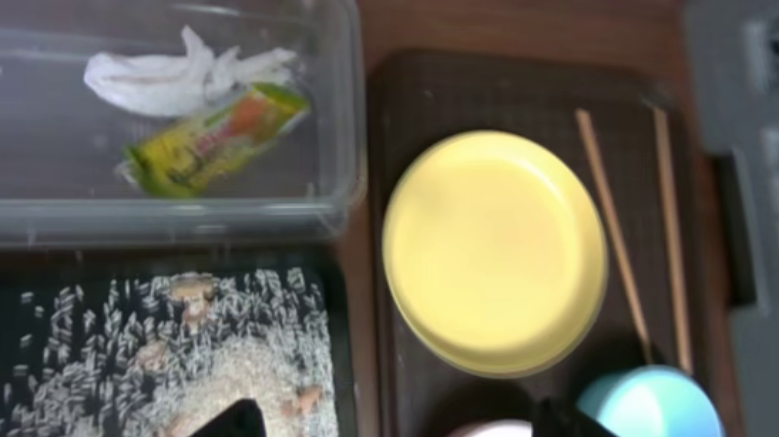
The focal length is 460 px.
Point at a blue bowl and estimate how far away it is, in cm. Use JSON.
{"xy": [648, 403], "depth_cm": 38.9}
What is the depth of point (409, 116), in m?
0.368
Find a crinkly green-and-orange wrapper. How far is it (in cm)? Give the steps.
Pixel: (208, 147)
Opposite edges: (138, 185), (306, 98)
Apparent size = √((306 - 138)² + (185 - 98)²) = 189 px
Actual size ≈ 13.0 cm
Depth = focal length · actual size / apparent size = 460 · 13.0 / 189 = 31.6 cm
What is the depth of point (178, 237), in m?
0.310
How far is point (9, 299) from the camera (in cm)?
28.6
